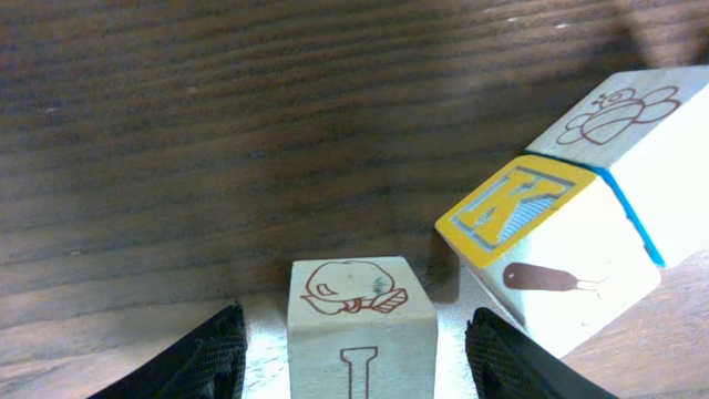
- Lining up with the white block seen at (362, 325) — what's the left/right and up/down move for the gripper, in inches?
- Right 0.1 inches and up 0.8 inches
